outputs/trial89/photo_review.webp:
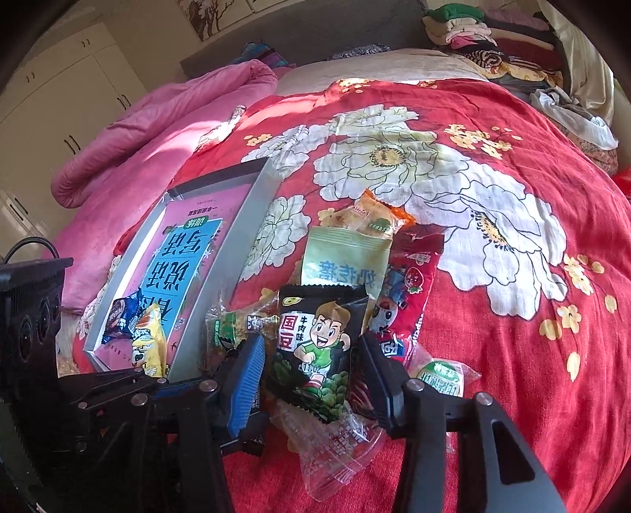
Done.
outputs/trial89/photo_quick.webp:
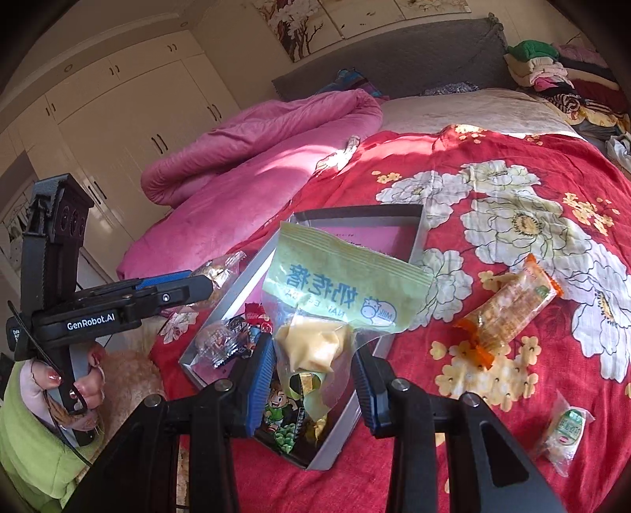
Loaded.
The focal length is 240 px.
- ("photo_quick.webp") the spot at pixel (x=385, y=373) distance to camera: 0.085 metres
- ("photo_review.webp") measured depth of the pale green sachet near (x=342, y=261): 0.138 metres
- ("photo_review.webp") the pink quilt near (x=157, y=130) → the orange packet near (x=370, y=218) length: 0.818 metres
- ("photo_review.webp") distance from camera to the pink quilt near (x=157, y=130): 0.567 metres
